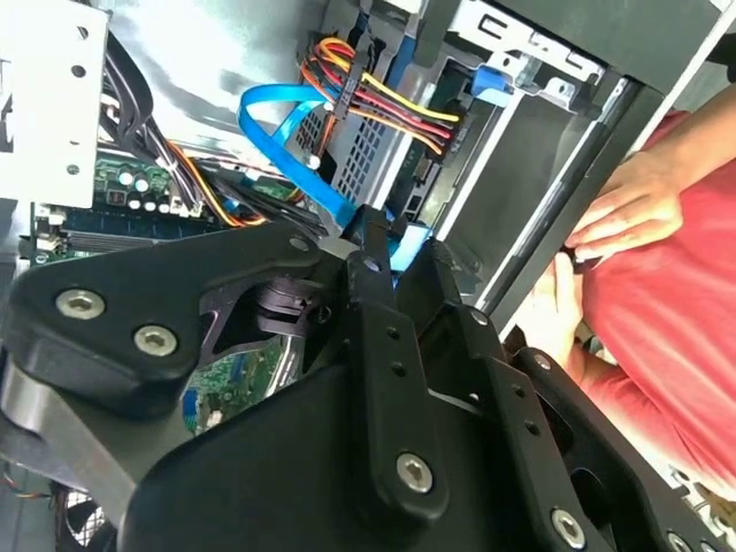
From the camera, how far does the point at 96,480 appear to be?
0.207 ft

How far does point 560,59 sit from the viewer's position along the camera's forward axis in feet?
0.583

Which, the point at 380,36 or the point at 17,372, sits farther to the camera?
the point at 380,36

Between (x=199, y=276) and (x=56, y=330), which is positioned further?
(x=199, y=276)

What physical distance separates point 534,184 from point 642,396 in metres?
0.598

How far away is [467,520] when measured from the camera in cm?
6.7

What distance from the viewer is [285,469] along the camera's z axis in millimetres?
63

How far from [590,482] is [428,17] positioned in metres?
0.141

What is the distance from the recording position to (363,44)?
0.241 m

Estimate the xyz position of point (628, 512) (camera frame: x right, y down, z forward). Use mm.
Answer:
(49, 44, 84)

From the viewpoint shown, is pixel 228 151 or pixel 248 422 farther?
pixel 228 151

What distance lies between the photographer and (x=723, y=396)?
0.579m

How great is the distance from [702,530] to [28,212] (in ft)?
1.156

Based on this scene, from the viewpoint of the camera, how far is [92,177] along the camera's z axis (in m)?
0.144

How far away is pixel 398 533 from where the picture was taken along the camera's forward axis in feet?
0.192

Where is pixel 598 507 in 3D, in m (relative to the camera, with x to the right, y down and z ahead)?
(0.046, 0.047, 0.090)

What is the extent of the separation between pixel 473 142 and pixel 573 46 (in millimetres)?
53

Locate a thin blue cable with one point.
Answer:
(281, 154)
